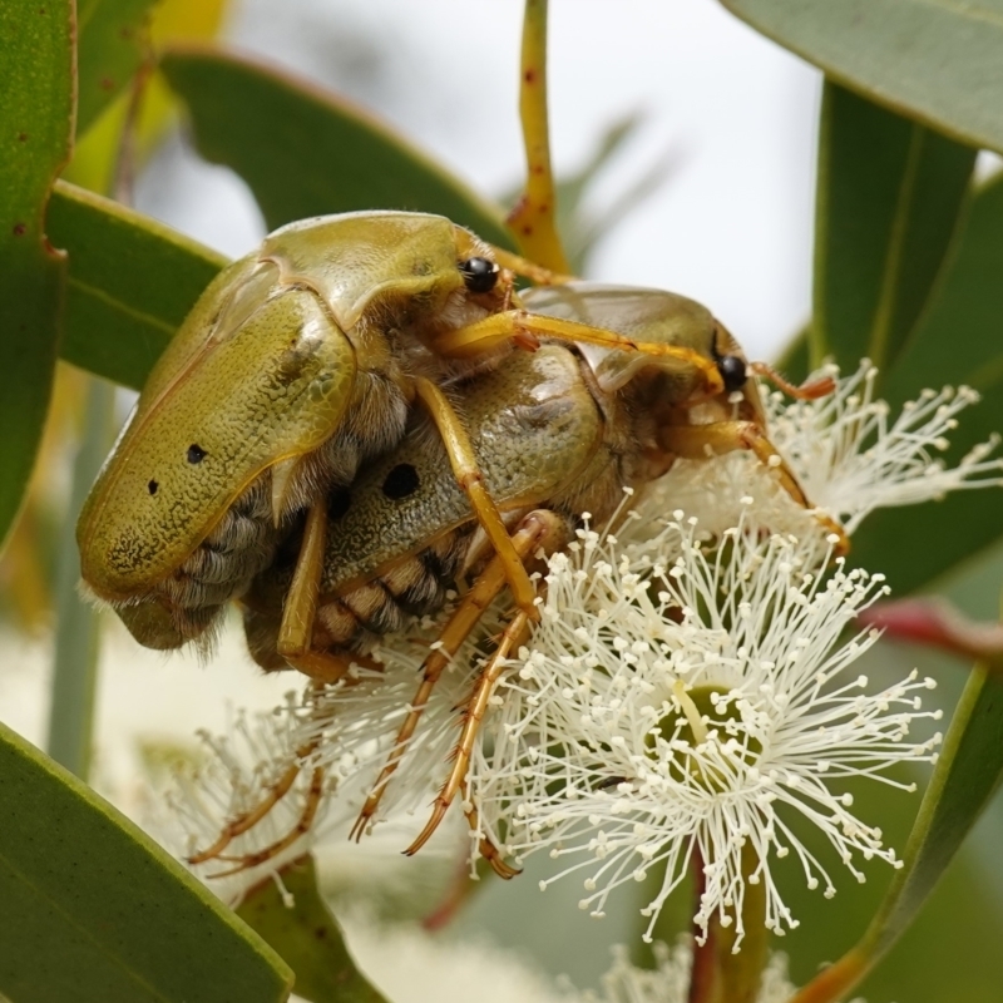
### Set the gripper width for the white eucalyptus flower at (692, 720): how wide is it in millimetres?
19 mm

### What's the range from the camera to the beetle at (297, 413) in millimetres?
85 mm

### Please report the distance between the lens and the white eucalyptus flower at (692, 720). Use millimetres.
88 mm

